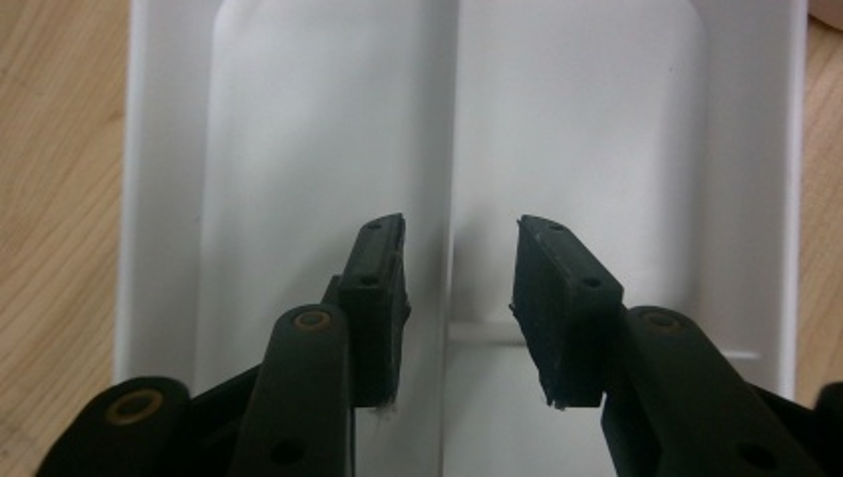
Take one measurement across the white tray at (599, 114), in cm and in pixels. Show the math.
Actual size ≈ 18.7 cm
Opposite edges: (124, 238), (796, 238)
Size in pixels = 796 − 124 = 672 px
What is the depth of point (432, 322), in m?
0.140
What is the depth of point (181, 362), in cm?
13.4
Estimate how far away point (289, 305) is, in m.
0.140
